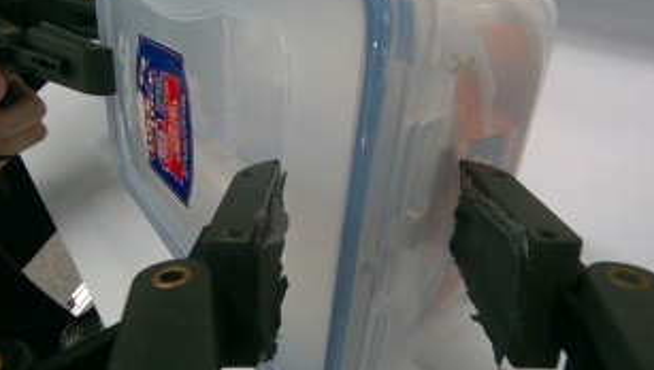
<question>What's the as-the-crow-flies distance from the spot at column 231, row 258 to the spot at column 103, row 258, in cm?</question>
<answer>Approx. 26.5 cm.</answer>
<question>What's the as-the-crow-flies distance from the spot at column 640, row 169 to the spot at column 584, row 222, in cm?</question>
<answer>Approx. 2.9 cm.</answer>
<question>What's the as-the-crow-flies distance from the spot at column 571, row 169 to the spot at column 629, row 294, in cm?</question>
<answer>Approx. 13.6 cm.</answer>
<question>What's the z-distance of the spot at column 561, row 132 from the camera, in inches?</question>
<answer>Approx. 7.7 in.</answer>
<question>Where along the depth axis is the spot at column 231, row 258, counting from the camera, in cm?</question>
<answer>Approx. 7.1 cm.</answer>
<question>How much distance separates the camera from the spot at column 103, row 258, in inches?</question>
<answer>Approx. 11.8 in.</answer>
